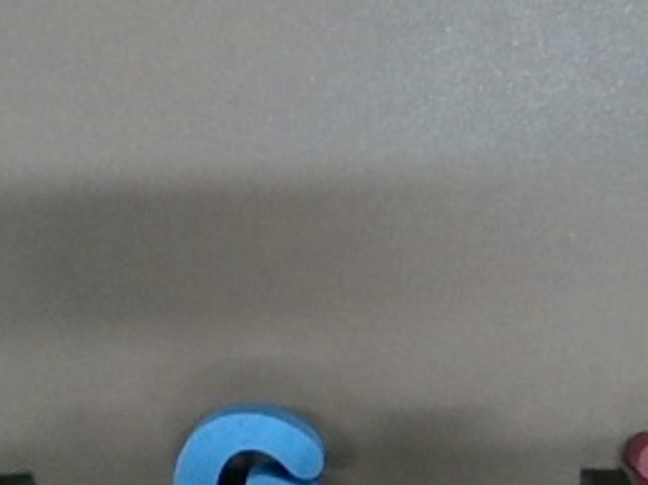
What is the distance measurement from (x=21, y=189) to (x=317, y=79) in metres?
0.068

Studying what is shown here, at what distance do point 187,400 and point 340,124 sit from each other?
0.068 m

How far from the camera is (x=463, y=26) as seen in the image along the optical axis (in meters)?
0.202

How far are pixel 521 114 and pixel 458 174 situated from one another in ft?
0.061

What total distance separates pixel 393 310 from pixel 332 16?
0.064 metres

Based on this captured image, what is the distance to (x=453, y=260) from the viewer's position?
8.22 inches

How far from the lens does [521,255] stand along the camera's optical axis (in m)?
0.208

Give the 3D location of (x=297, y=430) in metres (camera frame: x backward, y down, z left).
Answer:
(-0.208, 0.039, 0.005)

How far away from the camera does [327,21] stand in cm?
20.4

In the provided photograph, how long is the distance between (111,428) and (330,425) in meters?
0.047

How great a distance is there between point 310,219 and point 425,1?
53 mm

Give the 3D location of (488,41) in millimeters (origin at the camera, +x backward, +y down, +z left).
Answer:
(-203, -43, -35)

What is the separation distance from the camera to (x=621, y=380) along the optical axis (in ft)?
0.689

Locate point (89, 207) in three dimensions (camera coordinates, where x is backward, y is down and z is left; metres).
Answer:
(-0.212, -0.008, 0.050)

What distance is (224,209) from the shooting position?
21.0 centimetres

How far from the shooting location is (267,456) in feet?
0.714

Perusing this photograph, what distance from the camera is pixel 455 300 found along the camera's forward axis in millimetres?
210

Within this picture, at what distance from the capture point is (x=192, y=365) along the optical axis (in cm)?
21.5
